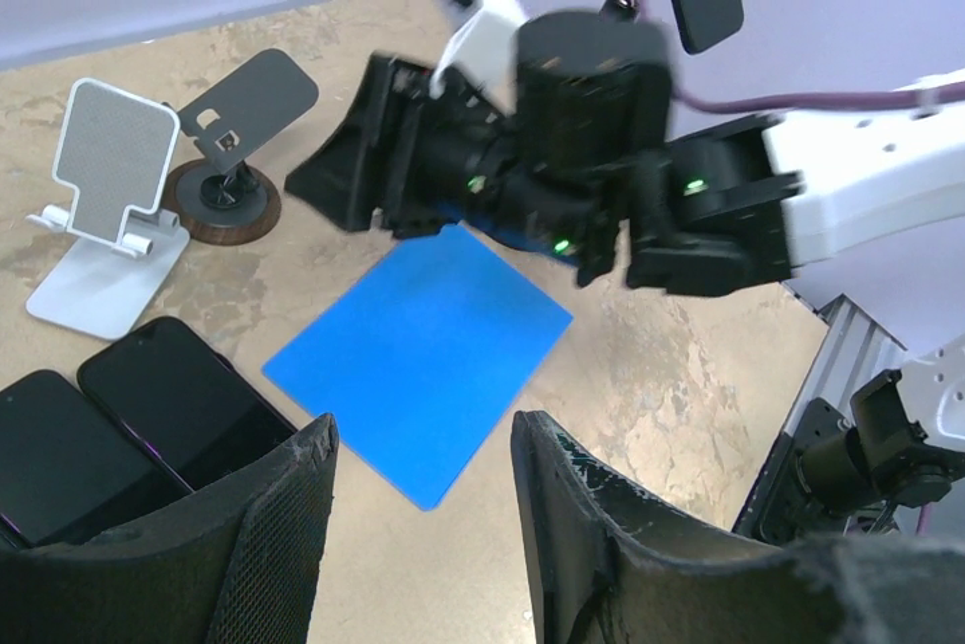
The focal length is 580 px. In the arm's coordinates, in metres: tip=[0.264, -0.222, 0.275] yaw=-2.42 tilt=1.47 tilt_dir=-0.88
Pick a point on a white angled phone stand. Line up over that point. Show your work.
White angled phone stand: at (93, 295)
Where the gripper would land: (319, 609)
Error right in the image ≈ -0.185 m
Error up in the image ≈ 0.184 m
Image right, in the arm's axes = (cos(yaw), sin(yaw)) = (cos(-2.42), sin(-2.42)) = (-0.751, -0.661)
Image up, in the arm's axes = (-sin(yaw), cos(yaw)) = (0.661, -0.751)
Move = error right × image right + error up × image up = -0.185 × (-0.751, -0.661) + 0.184 × (0.661, -0.751) = (0.261, -0.016) m
Target = tip + move = (0.264, -0.222) + (0.261, -0.016) = (0.525, -0.238) m
Distance to move = √(0.261² + (-0.016)²) = 0.261 m
Lined up before moving (within 0.02 m)? 0.261 ≥ 0.02, so no
